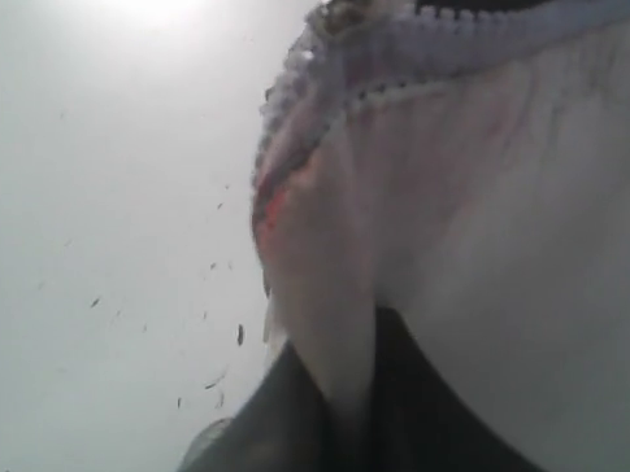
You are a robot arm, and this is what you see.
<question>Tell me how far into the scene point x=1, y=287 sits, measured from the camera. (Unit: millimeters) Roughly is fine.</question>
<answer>316 millimeters.</answer>
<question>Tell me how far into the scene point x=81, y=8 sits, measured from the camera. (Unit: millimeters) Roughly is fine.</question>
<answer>390 millimeters.</answer>
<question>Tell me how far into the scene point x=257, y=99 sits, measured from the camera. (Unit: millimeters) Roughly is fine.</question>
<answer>323 millimeters.</answer>
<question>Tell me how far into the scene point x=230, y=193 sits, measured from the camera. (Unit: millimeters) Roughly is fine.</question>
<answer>303 millimeters.</answer>
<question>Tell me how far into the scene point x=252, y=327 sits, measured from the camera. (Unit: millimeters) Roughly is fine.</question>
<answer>271 millimeters.</answer>
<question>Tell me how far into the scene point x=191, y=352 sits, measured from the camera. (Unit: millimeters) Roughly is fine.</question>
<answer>274 millimeters.</answer>
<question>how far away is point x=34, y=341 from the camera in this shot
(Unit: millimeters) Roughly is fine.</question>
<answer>298 millimeters.</answer>
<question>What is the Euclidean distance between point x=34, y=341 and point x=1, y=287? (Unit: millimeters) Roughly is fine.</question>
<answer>38 millimeters.</answer>
